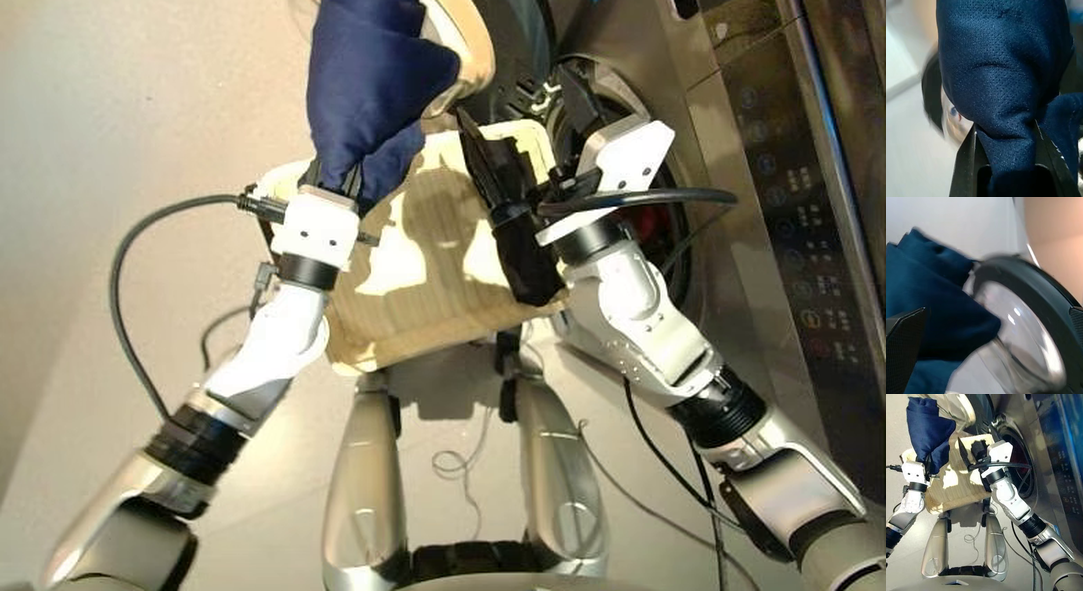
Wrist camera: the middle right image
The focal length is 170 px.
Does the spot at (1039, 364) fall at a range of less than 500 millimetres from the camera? Yes.
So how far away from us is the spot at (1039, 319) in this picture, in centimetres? Roughly 30.5 centimetres.
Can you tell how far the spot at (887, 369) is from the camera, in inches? About 2.5 inches.
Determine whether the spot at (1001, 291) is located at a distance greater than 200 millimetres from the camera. Yes.
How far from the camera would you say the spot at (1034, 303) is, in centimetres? That's 29.3 centimetres.
